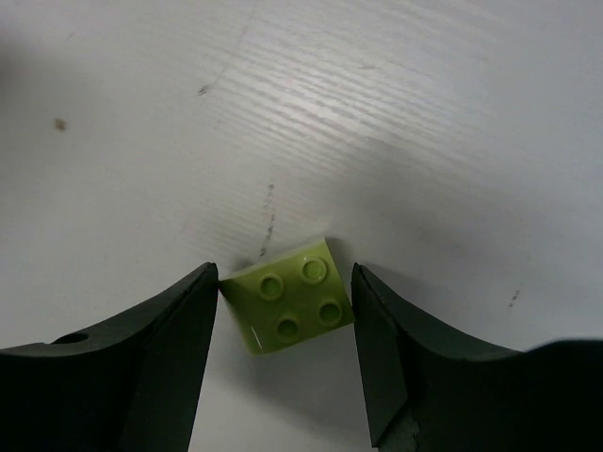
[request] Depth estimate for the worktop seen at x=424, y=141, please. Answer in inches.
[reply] It's about 5.7 in away.
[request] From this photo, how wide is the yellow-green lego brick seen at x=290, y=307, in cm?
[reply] 4.2 cm or so.
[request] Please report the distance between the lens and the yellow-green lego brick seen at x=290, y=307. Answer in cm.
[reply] Roughly 13.2 cm from the viewpoint.
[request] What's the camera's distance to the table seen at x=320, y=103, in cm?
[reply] About 14.9 cm.
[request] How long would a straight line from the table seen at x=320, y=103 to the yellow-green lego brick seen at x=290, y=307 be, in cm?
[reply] It's about 8.2 cm.
